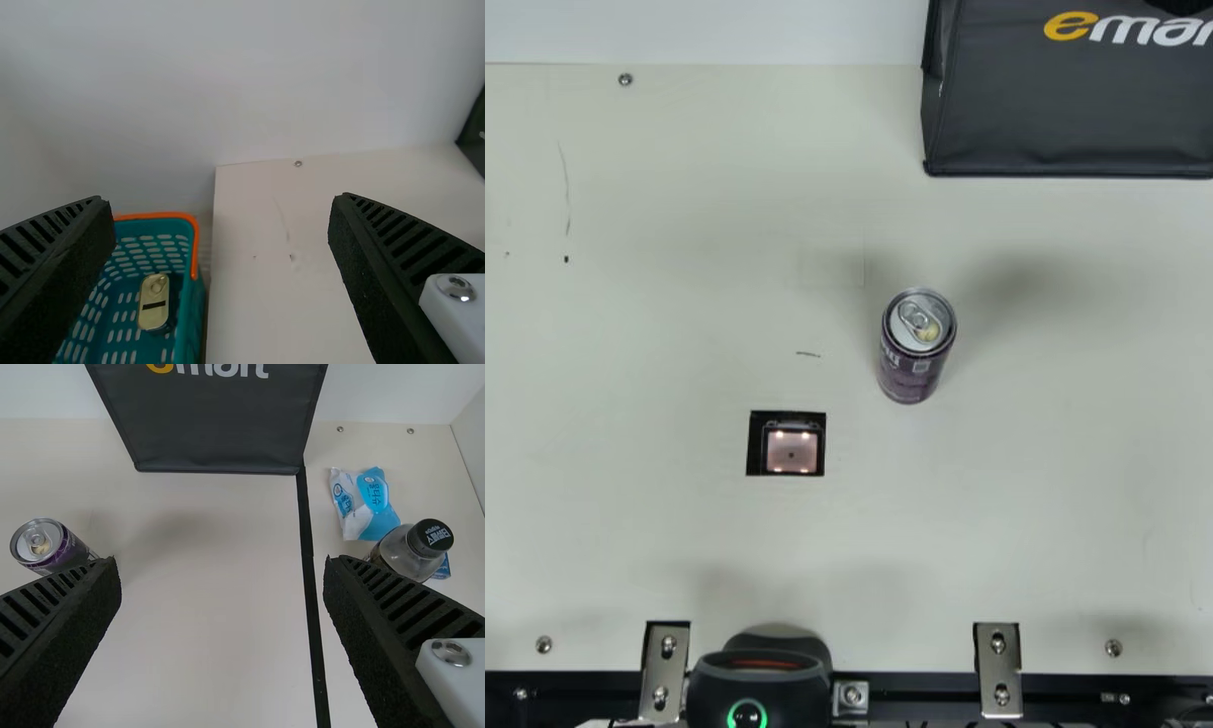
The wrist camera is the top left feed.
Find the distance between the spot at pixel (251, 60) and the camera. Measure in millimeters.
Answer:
about 473 mm
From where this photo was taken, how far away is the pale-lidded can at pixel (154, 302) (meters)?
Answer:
about 0.534 m
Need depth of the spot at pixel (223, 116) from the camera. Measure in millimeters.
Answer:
about 544 mm
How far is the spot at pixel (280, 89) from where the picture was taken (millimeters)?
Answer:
about 509 mm
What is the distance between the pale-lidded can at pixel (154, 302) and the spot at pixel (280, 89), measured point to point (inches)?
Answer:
about 17.3 in
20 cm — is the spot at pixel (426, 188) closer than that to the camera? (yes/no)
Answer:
no
